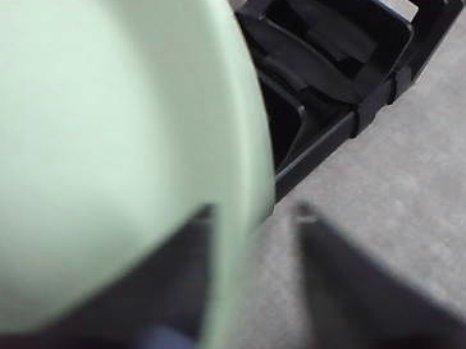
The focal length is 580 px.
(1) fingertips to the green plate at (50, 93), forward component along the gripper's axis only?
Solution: 0.063 m
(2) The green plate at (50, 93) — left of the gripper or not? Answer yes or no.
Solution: yes
